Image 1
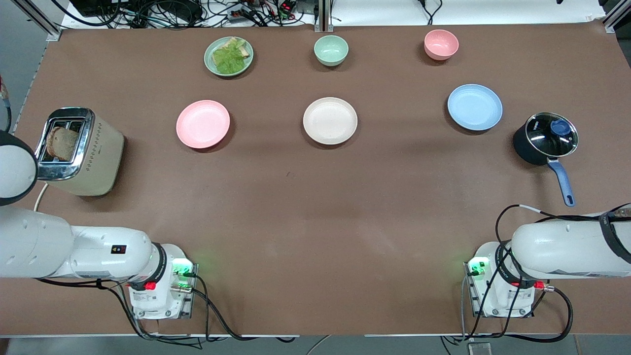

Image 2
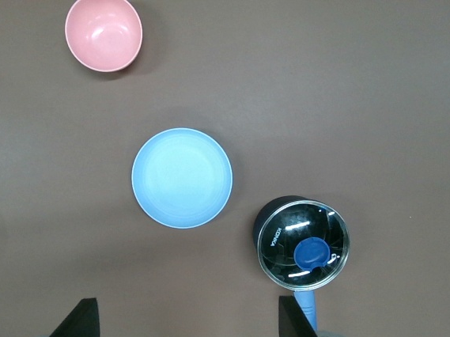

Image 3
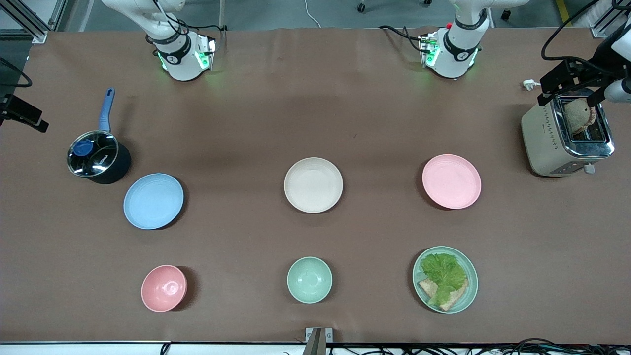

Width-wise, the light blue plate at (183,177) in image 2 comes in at 201 mm.
